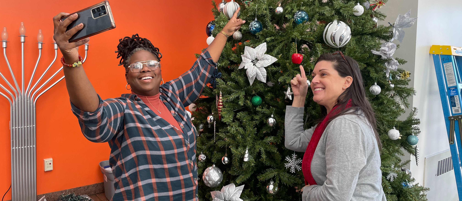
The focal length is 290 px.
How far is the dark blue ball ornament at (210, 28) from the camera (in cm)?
173.7
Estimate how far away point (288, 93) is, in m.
1.437
